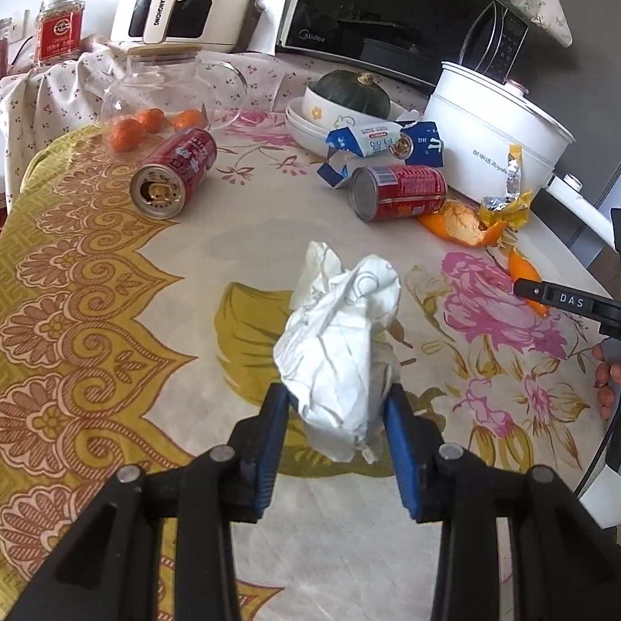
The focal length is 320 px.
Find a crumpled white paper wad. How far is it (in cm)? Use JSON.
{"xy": [341, 346], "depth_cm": 10.5}
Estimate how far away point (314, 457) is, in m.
0.138
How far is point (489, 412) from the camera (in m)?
0.184
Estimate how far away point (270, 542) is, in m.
0.106
